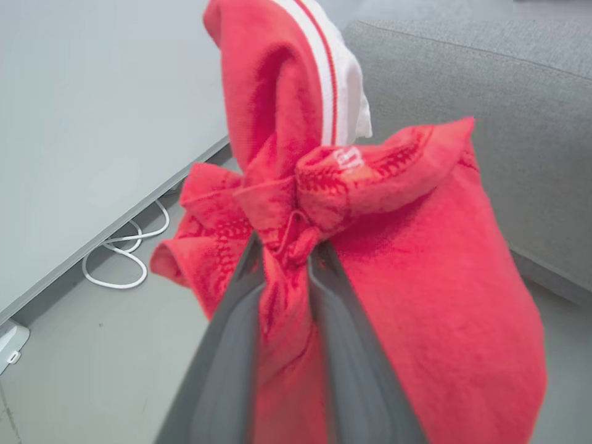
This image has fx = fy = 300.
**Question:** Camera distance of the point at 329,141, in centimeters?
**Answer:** 9.3

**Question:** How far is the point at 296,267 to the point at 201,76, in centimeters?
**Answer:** 57.6

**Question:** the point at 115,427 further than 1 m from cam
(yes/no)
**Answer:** No.

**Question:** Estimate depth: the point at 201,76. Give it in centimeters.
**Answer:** 55.4

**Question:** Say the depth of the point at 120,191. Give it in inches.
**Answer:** 21.3

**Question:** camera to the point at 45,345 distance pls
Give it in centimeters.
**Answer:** 52.2

